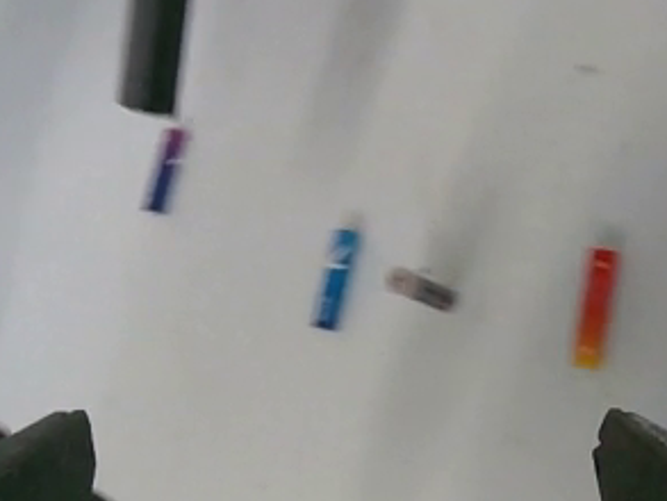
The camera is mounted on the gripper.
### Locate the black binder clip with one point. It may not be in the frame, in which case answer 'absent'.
absent

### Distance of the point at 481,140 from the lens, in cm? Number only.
36.3

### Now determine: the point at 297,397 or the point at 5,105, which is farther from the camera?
point at 5,105

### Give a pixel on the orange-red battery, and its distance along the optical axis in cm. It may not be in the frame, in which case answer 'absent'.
595,306, 31.3 cm

